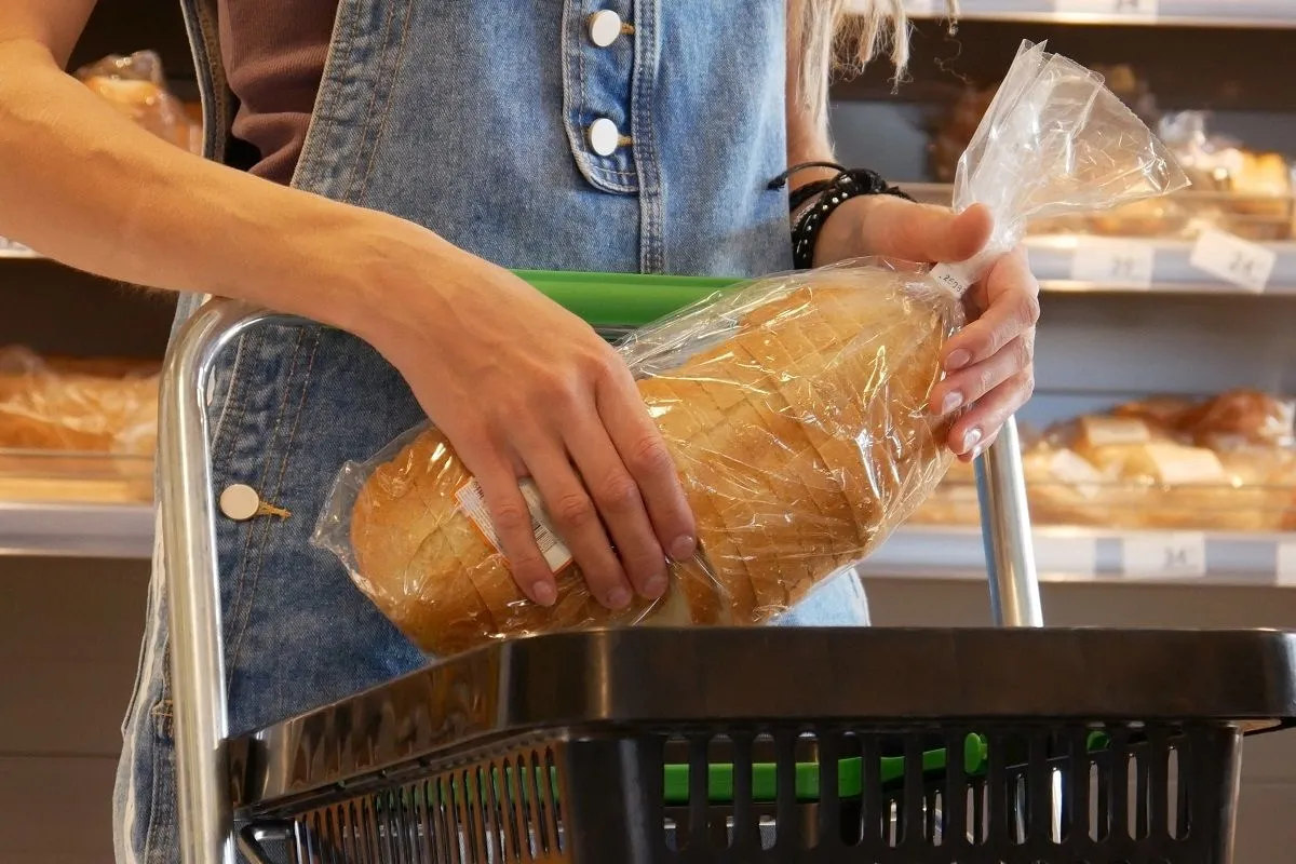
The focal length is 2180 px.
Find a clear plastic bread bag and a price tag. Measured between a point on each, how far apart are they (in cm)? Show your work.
Clear plastic bread bag: pixel (763, 408), depth ~ 88.5 cm
Price tag: pixel (1114, 265), depth ~ 173.2 cm
Offset across the image ~ 34.6 cm
Depth offset = 173.2 - 88.5 = 84.7 cm
Total distance = sqrt(offset across the image**2 + depth offset**2) = sqrt(34.6**2 + 84.7**2) = 91.5 cm
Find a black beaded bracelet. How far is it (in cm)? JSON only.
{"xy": [825, 202], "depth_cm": 110.1}
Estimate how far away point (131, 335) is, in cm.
190.0
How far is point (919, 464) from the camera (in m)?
0.92
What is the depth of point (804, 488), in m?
0.88
